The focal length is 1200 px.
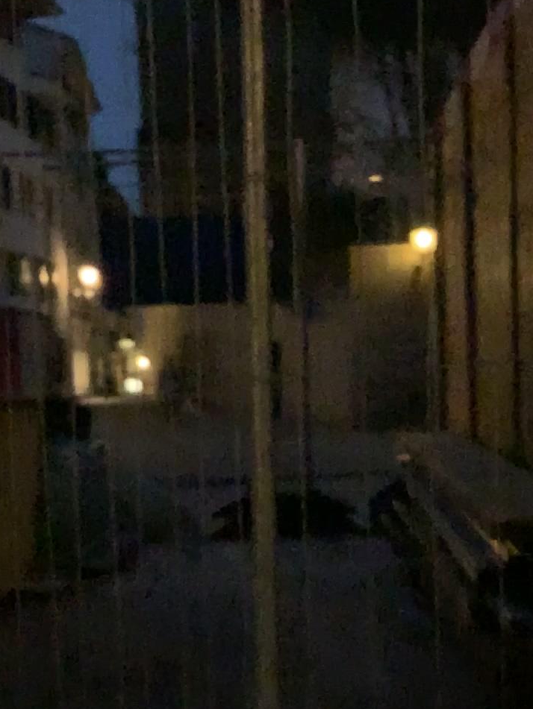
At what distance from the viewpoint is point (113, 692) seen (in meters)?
3.27

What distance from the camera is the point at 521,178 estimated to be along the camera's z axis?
13.9ft

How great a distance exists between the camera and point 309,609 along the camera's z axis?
409 centimetres

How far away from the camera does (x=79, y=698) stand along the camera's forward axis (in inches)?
128
